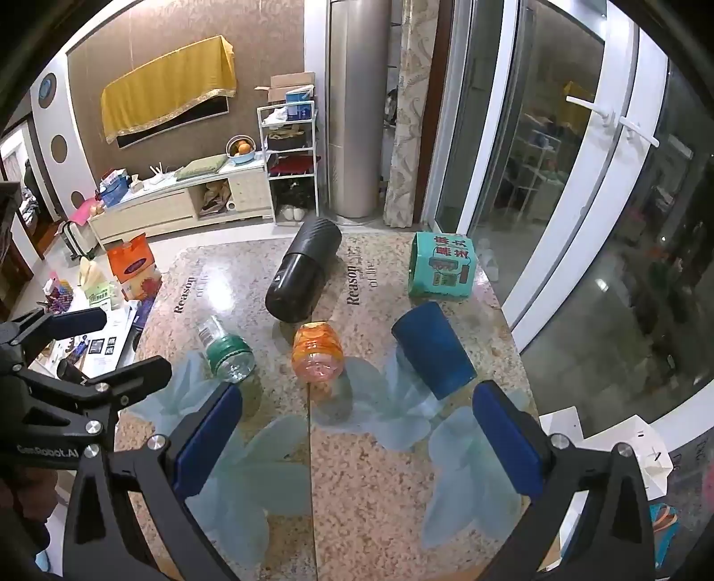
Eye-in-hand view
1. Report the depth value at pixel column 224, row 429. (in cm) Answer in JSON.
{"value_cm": 8.9}
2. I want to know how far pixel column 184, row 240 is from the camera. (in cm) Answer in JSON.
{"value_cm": 167.0}
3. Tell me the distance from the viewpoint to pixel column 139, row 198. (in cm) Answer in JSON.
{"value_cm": 141.1}
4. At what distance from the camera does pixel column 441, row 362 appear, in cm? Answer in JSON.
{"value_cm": 31.6}
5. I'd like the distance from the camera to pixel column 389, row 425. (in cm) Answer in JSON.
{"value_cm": 31.8}
